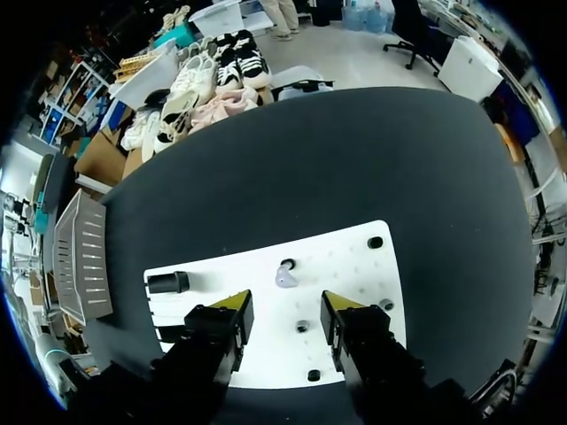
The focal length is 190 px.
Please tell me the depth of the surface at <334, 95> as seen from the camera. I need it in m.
0.206
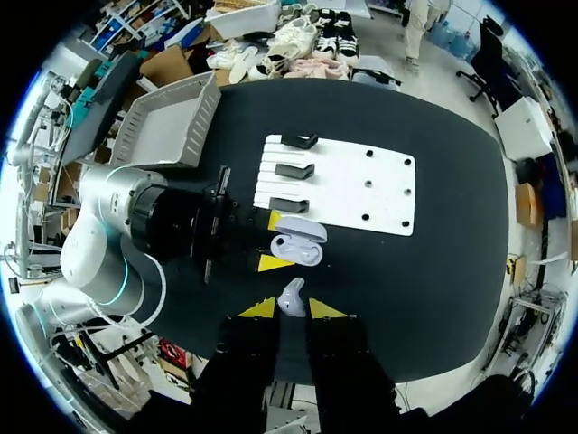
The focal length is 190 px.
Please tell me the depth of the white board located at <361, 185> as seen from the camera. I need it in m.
0.319
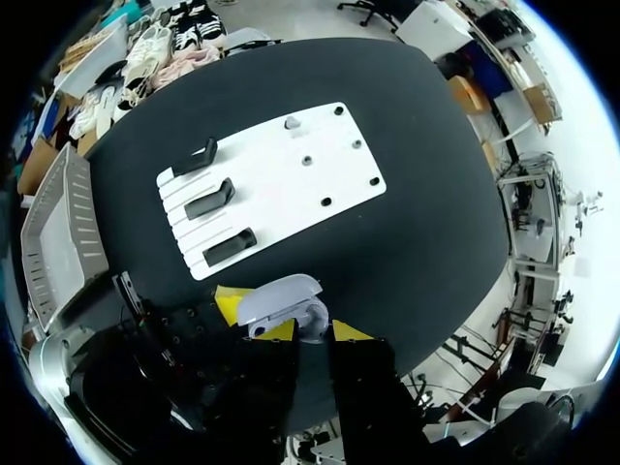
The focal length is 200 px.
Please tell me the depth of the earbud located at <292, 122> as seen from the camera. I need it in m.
0.217
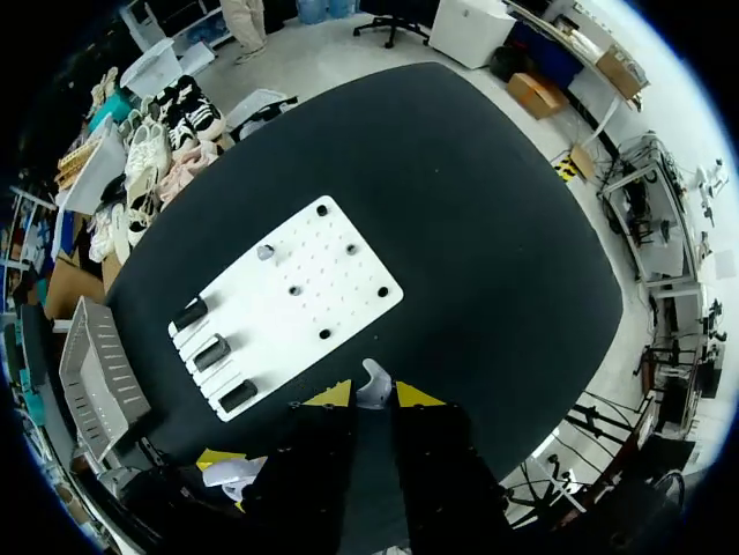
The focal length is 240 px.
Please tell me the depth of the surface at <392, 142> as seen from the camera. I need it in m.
0.301
